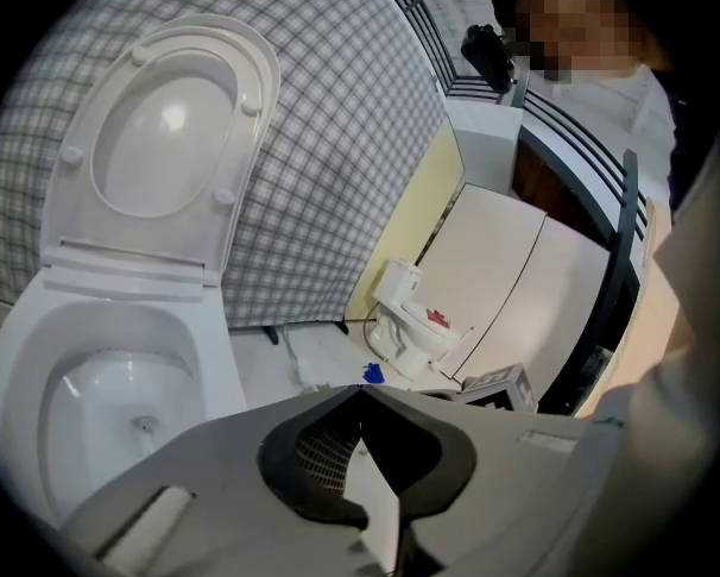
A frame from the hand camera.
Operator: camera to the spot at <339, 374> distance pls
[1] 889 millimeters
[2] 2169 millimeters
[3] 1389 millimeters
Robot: 1
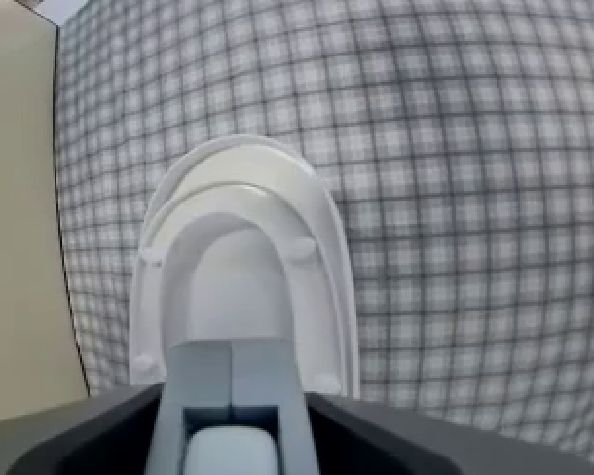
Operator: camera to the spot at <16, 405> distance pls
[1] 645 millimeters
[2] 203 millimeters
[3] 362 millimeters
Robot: 1
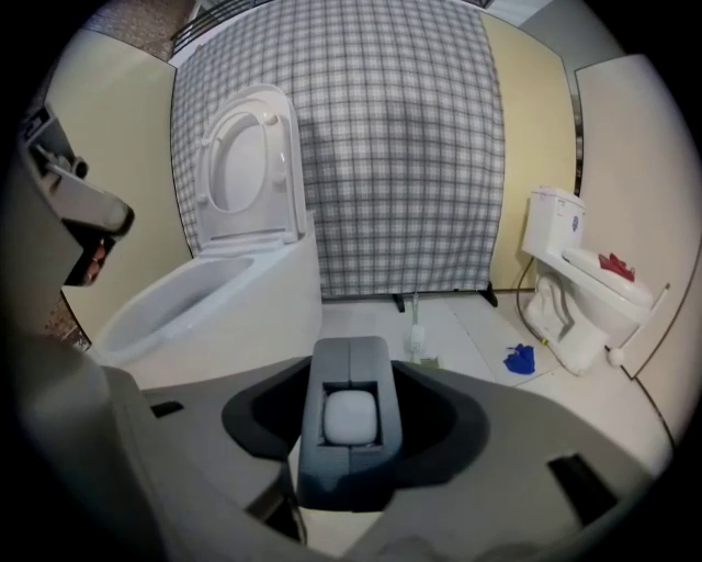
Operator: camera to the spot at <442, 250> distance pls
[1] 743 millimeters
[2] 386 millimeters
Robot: 1
